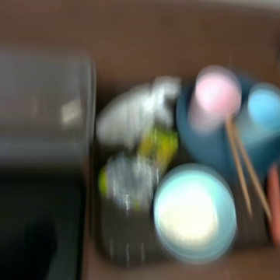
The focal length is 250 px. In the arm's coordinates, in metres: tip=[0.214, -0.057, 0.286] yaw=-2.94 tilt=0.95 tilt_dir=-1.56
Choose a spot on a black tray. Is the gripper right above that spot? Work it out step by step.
Black tray: at (2, 194)
Spot straight below the gripper: (120, 256)
Error right in the picture ≈ -0.169 m
Error up in the picture ≈ 0.074 m
Picture right, in the arm's axes = (cos(yaw), sin(yaw)) = (cos(-2.94), sin(-2.94)) = (-0.980, -0.200)
Picture up, in the arm's axes = (-sin(yaw), cos(yaw)) = (0.200, -0.980)
Move = error right * picture right + error up * picture up = -0.169 * (-0.980, -0.200) + 0.074 * (0.200, -0.980) = (0.180, -0.039) m
Goal = tip + move = (0.214, -0.057) + (0.180, -0.039) = (0.394, -0.096) m
Length of the move = sqrt(0.180^2 + (-0.039)^2) = 0.184 m
Lined up (within 0.02 m)? 0.184 >= 0.02, so no
